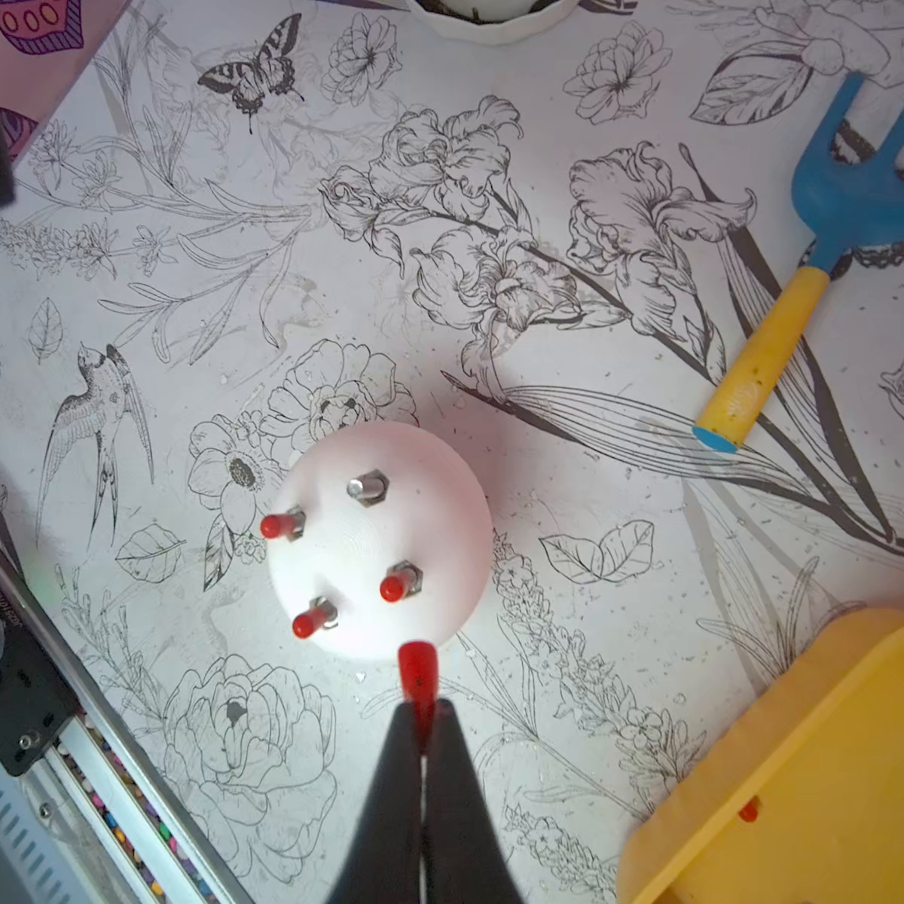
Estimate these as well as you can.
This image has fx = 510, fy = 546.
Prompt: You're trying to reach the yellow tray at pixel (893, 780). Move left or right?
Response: Right

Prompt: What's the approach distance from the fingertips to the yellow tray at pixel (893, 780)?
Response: About 10 centimeters

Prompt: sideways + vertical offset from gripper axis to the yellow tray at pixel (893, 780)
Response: 25 centimeters right, 18 centimeters down

